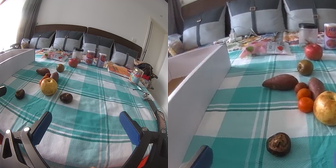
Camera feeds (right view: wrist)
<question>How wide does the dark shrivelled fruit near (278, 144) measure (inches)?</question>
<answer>1.5 inches</answer>
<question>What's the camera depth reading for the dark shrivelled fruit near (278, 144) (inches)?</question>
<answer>8.4 inches</answer>
